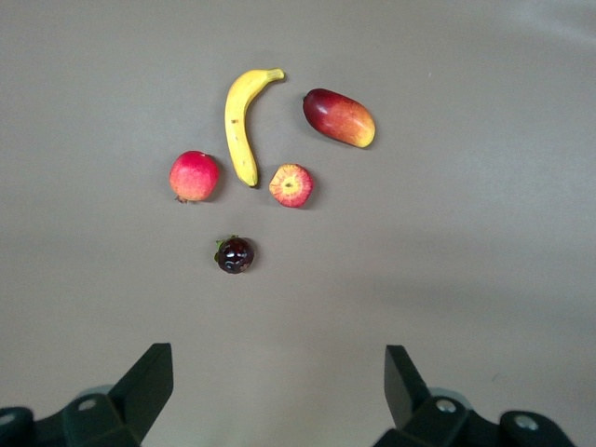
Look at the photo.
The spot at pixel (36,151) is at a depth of 62.8 centimetres.
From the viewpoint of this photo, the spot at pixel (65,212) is 64.0 centimetres away.
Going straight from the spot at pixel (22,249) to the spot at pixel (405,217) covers 68.7 centimetres.
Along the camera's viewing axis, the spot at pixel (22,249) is 65.4 centimetres out.
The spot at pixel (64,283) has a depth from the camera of 65.8 centimetres.
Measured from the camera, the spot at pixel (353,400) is 65.2 centimetres away.
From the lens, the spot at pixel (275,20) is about 57.6 centimetres away.
